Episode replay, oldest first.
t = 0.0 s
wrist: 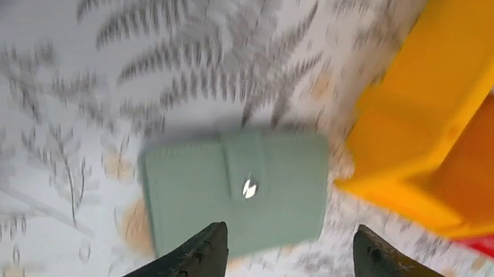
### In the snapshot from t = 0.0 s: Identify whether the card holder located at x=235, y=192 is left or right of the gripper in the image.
left

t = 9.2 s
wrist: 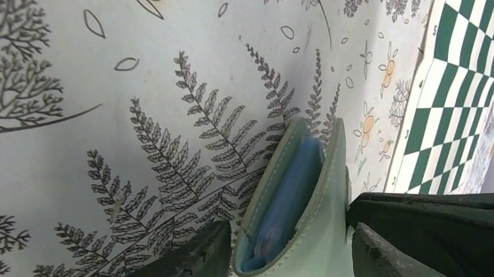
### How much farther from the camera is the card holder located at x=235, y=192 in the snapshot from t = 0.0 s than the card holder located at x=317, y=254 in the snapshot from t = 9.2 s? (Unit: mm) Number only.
56

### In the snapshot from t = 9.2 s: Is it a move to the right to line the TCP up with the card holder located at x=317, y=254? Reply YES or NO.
YES

